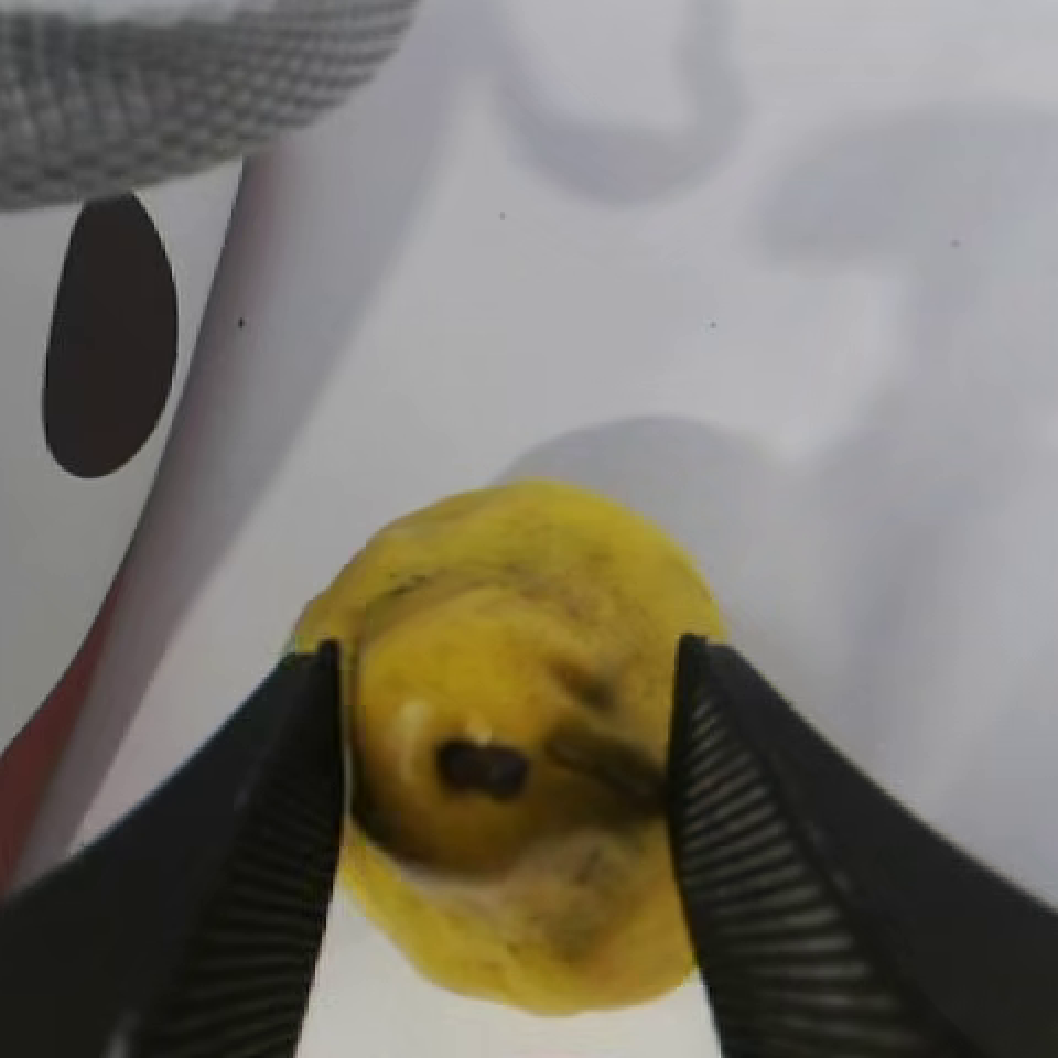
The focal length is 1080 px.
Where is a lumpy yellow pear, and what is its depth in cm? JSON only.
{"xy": [508, 563], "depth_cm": 13.3}
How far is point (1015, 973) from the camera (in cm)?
6.3
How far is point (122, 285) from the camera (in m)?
0.190
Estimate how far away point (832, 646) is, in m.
0.184
